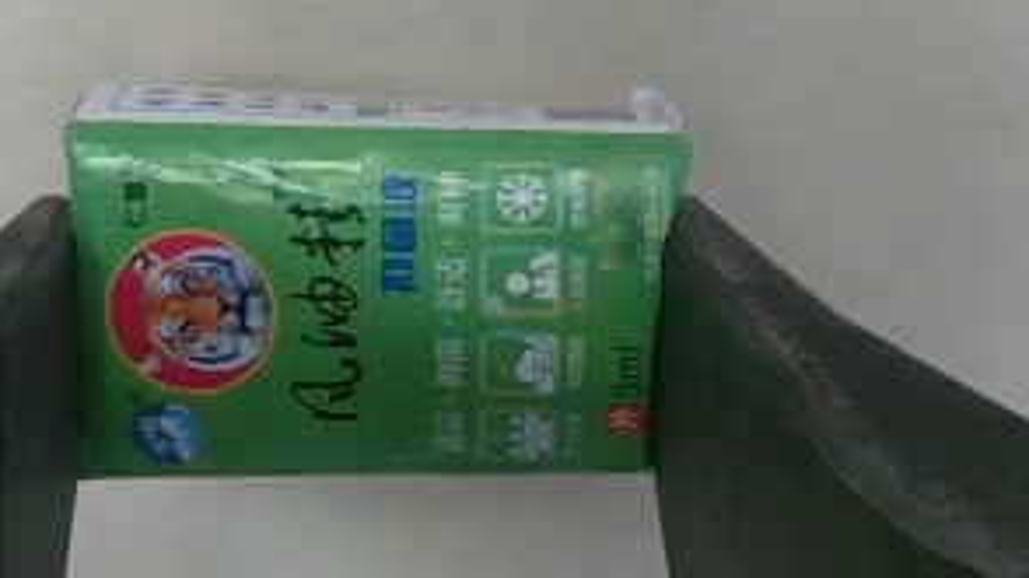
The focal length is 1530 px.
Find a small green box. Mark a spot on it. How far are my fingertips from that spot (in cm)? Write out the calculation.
Where the fingertips would meet: pixel (368, 226), depth ≈ 15.0 cm
Small green box: pixel (362, 257), depth ≈ 13.3 cm
Forward = object depth − fingertip depth = 13.3 − 15.0 = -1.7 cm
Right of the fingertips ≈ 0.0 cm
Down from the fingertips ≈ 0.1 cm
Distance = √(forward² + right² + down²) = √((-1.7)² + 0.0² + 0.1²) = 1.7 cm
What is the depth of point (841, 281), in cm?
18.7
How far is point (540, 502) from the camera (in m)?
0.192
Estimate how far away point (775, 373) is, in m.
0.098
